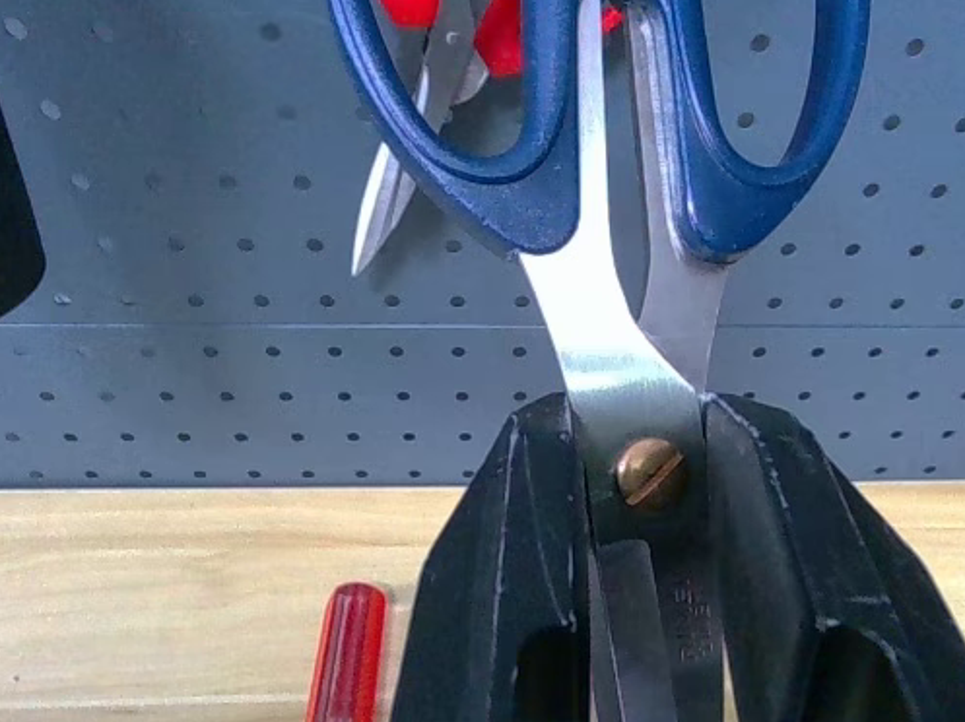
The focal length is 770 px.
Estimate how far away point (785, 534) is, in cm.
7.1
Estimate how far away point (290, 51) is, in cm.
22.8
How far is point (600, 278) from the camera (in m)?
0.096
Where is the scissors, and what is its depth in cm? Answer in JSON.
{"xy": [532, 198], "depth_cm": 9.5}
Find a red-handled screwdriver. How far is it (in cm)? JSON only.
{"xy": [352, 635], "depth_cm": 28.4}
